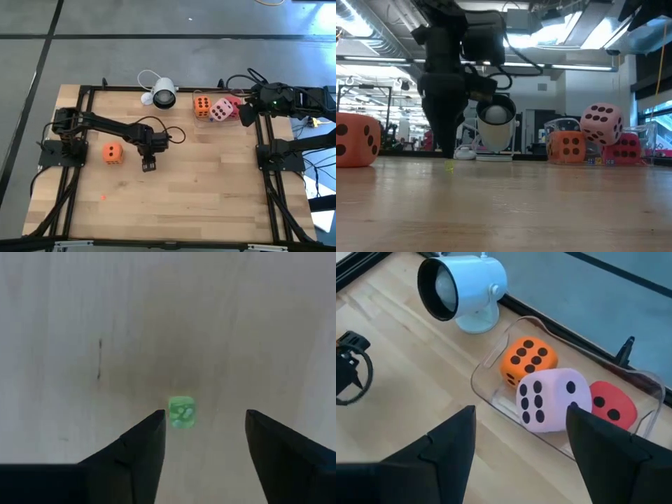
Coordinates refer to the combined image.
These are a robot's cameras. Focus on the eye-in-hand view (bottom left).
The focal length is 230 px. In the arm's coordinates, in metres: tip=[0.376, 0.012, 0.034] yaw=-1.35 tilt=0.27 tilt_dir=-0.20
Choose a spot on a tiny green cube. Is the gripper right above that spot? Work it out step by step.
Tiny green cube: pixel (181, 412)
Spot straight below the gripper: (196, 411)
Error right in the picture ≈ -0.008 m
Error up in the picture ≈ -0.001 m
Picture right, in the arm's axes = (cos(yaw), sin(yaw)) = (cos(-1.35), sin(-1.35)) = (0.219, -0.976)
Picture up, in the arm's axes = (-sin(yaw), cos(yaw)) = (0.976, 0.219)
Move = error right · picture right + error up · picture up = -0.008 · (0.219, -0.976) + (-0.001) · (0.976, 0.219) = (-0.003, 0.008) m
New position = tip + move = (0.376, 0.012) + (-0.003, 0.008) = (0.373, 0.020) m
Length of the move = √((-0.003)² + 0.008²) = 0.009 m
Lined up (within 0.02 m)? 0.009 < 0.02, so yes
